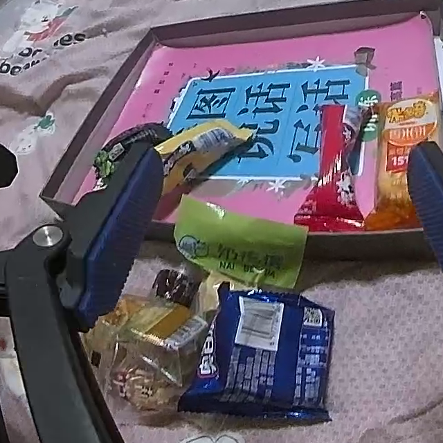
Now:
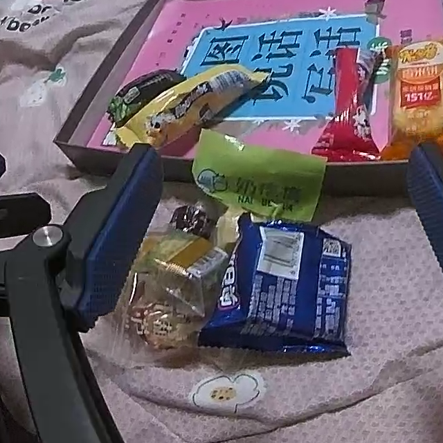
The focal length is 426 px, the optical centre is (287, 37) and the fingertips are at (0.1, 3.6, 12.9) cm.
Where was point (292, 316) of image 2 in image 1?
[271, 386]
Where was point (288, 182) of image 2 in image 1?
[269, 250]
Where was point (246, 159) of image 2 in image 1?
[227, 227]
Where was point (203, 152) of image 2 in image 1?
[184, 218]
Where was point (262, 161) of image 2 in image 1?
[243, 230]
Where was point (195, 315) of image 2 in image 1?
[174, 383]
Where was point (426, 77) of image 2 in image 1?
[413, 138]
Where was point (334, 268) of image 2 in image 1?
[315, 337]
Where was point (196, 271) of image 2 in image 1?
[173, 342]
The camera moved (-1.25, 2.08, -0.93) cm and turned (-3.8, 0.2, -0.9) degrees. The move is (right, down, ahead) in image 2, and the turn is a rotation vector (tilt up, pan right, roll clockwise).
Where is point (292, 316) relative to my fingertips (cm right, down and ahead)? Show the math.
In image 1: (271, 386)
Lens distortion: too large to triangulate
Depth ≈ 16.2 cm
Right of the camera ≈ 0.2 cm
Down from the camera ≈ 12.6 cm
Offset = (right, down, depth) − fingertips = (0.2, 12.6, 16.2) − (0.1, 3.6, 12.9) = (0.1, 9.0, 3.3) cm
Would the fingertips close on that exact spot? no
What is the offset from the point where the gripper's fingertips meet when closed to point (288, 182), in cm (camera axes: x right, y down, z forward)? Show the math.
In image 1: (269, 250)
Lens distortion: too large to triangulate
Depth ≈ 22.4 cm
Right of the camera ≈ 0.0 cm
Down from the camera ≈ 8.0 cm
Offset = (right, down, depth) − fingertips = (0.0, 8.0, 22.4) − (0.1, 3.6, 12.9) = (-0.1, 4.4, 9.5) cm
Would the fingertips close on that exact spot? no
